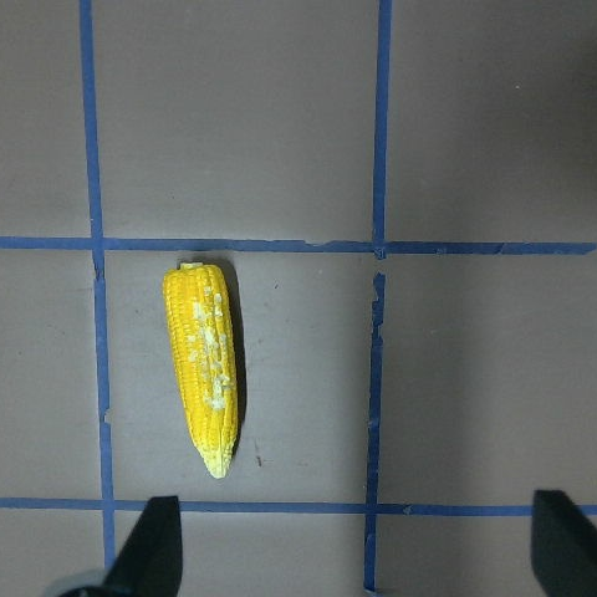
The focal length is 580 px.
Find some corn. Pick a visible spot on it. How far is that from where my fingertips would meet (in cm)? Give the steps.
Where the fingertips would meet: pixel (351, 507), depth ≈ 16.0 cm
Corn: pixel (202, 368), depth ≈ 47.3 cm
Ahead = object depth - fingertip depth = 47.3 - 16.0 = 31.3 cm
Right of the fingertips ≈ -10.0 cm
Down from the fingertips ≈ 0.0 cm
Total distance = √(ahead² + right² + down²) = √(31.3² + (-10.0)² + 0.0²) = 32.9 cm
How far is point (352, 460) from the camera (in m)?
0.519
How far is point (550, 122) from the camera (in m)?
0.470
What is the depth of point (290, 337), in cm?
50.2
